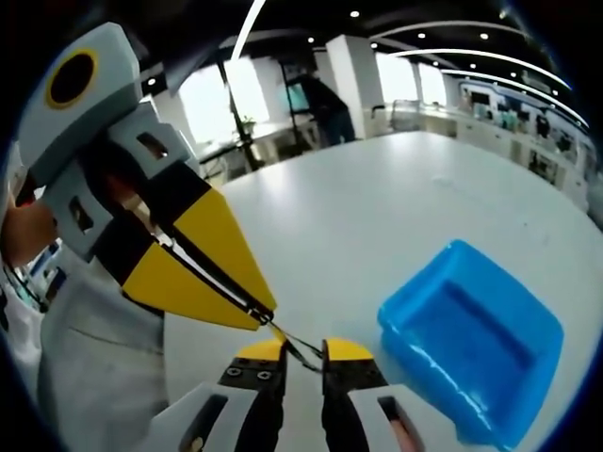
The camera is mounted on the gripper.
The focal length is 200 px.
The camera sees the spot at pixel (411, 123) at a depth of 175 centimetres.
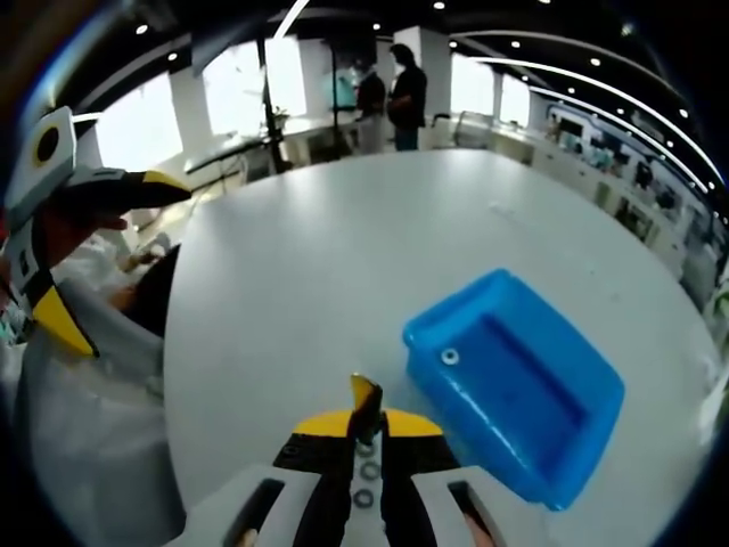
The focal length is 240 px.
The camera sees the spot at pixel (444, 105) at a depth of 281 centimetres.
